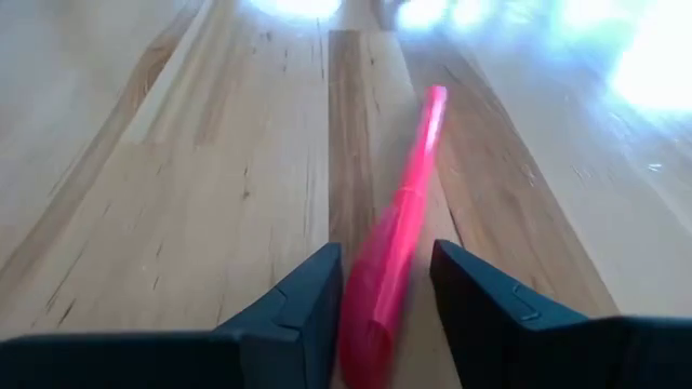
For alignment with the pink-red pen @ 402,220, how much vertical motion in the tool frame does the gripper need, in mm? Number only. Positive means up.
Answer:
16
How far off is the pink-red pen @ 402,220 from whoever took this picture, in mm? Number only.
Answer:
97
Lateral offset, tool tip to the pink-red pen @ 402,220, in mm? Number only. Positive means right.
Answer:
3
